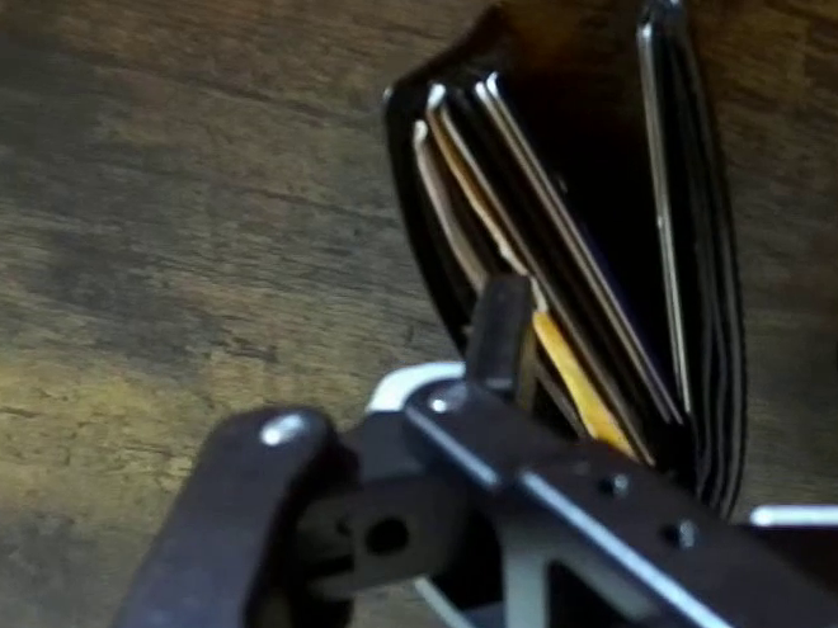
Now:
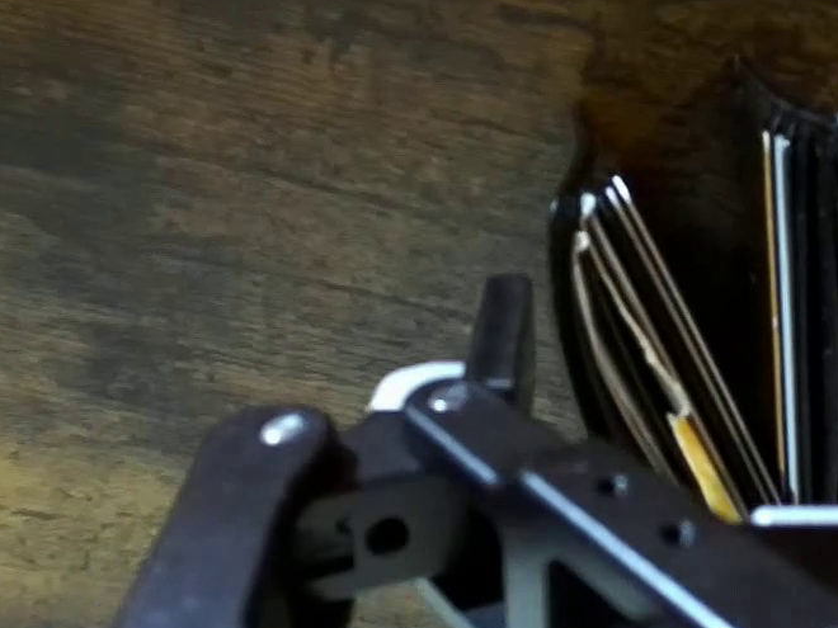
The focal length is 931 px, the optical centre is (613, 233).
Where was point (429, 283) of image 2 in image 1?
[363, 192]
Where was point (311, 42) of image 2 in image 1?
out of view
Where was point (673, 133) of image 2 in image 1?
[595, 36]
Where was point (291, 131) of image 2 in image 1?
[218, 40]
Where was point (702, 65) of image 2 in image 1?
out of view
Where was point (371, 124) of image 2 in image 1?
[294, 32]
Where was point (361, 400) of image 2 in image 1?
[306, 307]
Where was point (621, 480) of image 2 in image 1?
on the gripper
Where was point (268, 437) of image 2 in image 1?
on the gripper
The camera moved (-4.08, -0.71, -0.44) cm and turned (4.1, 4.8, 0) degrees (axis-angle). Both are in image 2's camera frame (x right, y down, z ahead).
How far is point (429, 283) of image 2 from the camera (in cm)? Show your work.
In image 1: (363, 192)
Lens distortion: small
Without the rotation = (363, 192) rotated by (-4.1, -4.8, 0) degrees = (277, 258)
Parallax in x = 277 - 429 = -152 px
Pixels from centre = 277 - 613 = -336 px
Depth = (focal length × move right - pixels from centre × move ahead) / parallax = (931 × (-4.08) - (-336) × (-0.44)) / (-152) = (-3798.48 - 147.84) / (-152) = -3946.32 / (-152) = 26.0 cm
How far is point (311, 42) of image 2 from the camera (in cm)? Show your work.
In image 1: out of view, so can't triangulate
Depth by eye ≈ 23.8 cm
